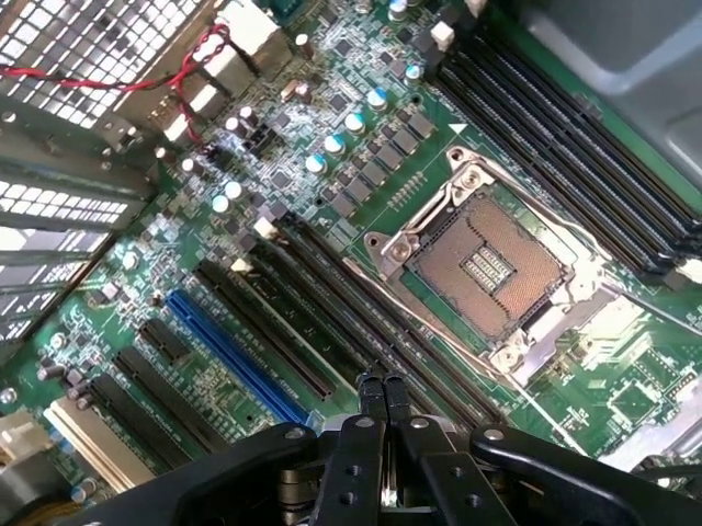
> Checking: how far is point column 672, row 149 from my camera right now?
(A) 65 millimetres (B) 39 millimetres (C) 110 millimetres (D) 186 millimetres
D
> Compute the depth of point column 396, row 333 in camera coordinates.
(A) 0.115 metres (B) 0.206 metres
B
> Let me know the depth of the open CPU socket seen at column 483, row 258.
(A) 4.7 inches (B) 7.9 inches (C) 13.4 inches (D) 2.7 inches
B
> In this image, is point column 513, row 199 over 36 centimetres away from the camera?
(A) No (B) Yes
A
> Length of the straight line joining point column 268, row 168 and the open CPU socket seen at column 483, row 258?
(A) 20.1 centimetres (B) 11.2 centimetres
B
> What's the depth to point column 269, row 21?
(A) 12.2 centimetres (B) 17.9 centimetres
B
